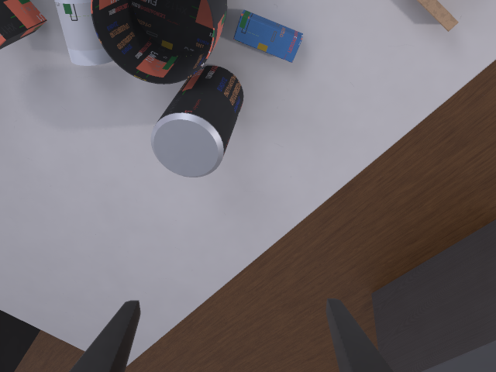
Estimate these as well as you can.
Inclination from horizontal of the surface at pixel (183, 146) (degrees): 0
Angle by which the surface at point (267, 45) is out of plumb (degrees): 90
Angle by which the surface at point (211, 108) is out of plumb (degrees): 0
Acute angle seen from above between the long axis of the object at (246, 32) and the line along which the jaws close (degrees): 19
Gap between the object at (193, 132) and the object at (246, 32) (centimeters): 3.7
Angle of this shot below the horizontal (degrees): 53
